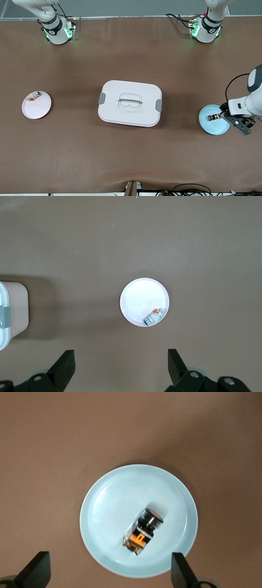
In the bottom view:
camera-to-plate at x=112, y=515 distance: 33 centimeters.
